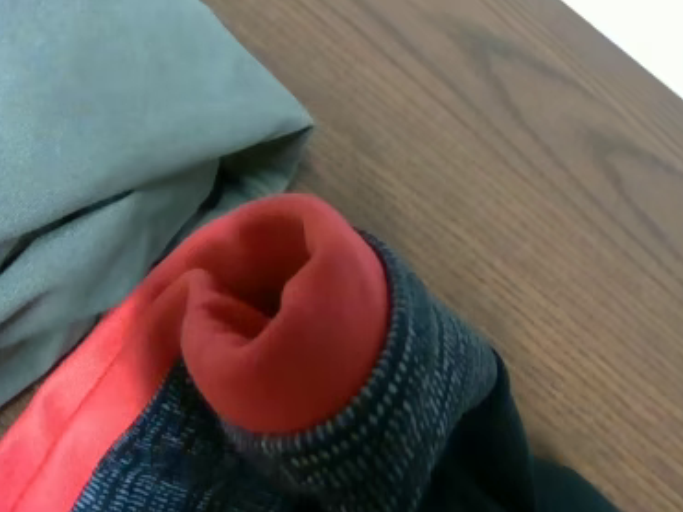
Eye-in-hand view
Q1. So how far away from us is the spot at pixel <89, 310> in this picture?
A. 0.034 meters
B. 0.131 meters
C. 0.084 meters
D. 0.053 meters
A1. B. 0.131 meters

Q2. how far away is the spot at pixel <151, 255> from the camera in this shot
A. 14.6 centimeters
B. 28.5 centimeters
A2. A. 14.6 centimeters

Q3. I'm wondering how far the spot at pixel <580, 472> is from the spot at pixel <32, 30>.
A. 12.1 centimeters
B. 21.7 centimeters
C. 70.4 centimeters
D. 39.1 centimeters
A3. B. 21.7 centimeters

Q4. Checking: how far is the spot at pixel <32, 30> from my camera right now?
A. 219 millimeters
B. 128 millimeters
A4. B. 128 millimeters

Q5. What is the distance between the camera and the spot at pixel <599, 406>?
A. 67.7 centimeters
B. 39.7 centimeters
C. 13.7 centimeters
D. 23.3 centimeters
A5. D. 23.3 centimeters

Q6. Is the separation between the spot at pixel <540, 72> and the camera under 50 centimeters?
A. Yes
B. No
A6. A. Yes

